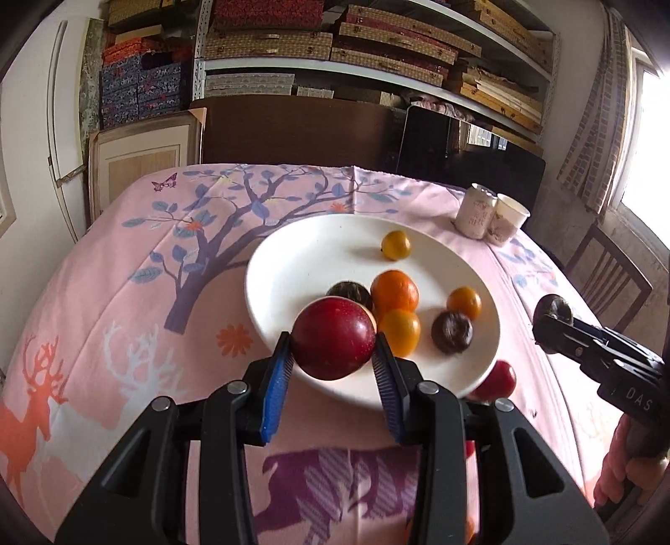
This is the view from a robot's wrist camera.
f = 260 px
Can you measure the red plum at (333, 338) to the white oval plate at (293, 260)?
approx. 185 mm
For a two-finger grasp, how wide is the red plum at (333, 338)?
approx. 36 mm
Give me the range from the camera to the red plum at (333, 338).
approx. 98 mm
